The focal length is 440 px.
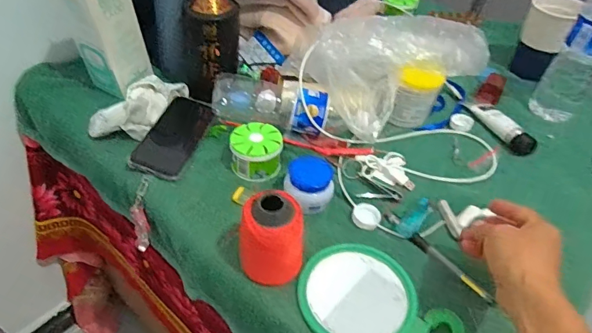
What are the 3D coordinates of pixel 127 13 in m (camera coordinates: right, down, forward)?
(-0.236, -0.215, 0.597)

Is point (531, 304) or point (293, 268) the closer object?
point (531, 304)

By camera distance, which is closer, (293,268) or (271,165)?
(293,268)

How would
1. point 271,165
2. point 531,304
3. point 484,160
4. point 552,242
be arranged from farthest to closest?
point 484,160 → point 271,165 → point 552,242 → point 531,304

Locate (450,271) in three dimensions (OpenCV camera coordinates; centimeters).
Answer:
(16.3, 11.2, 48.4)

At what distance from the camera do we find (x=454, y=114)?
27.58 inches

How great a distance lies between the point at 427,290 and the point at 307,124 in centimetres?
26.2

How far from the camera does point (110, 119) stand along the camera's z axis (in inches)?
24.40

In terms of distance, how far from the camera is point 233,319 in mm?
508

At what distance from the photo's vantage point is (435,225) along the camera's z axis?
1.762ft

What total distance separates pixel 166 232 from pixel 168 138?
167 millimetres

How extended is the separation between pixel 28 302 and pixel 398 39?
1.002 m

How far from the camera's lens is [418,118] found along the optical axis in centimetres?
66.7

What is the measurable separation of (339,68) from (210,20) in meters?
0.192

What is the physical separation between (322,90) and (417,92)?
0.435 feet

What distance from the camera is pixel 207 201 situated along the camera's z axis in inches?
20.89

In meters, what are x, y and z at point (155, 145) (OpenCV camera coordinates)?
(-0.207, -0.031, 0.623)

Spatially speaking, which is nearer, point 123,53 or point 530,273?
point 530,273

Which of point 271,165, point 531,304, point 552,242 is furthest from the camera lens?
point 271,165

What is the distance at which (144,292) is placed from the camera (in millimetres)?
818

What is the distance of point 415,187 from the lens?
58.3 cm

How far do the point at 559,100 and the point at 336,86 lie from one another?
0.351m

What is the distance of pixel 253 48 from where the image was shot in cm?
76.3
